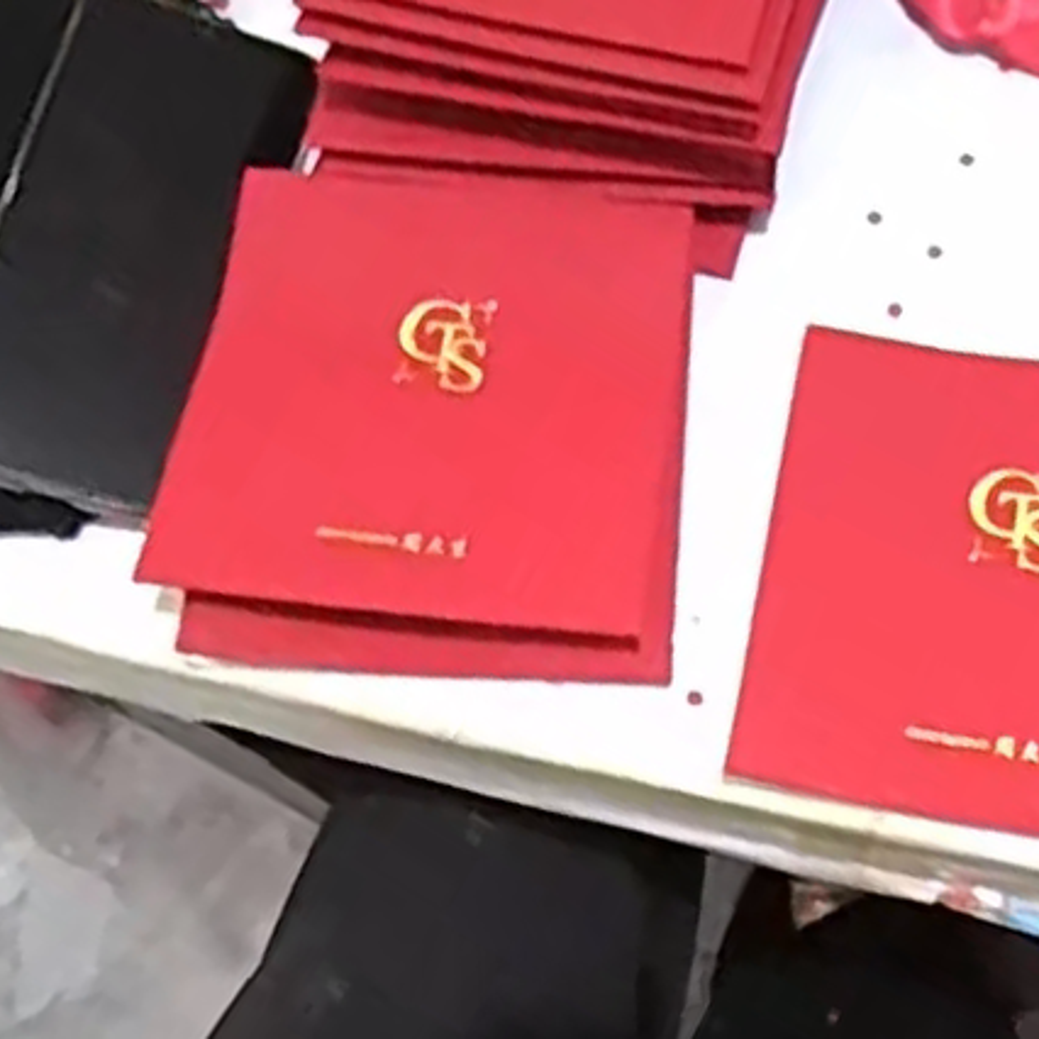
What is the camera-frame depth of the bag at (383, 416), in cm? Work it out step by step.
Edge pixels: (166, 457), (681, 453)
Physical span parallel to the image plane ~ 15.0 cm
Apparent span = sqrt((681 - 166)**2 + (457 - 453)**2) = 515 px
Focal length ~ 1470 px
Distance = focal length * physical span / apparent span = 1470 * 15.0 / 515 = 42.8 cm
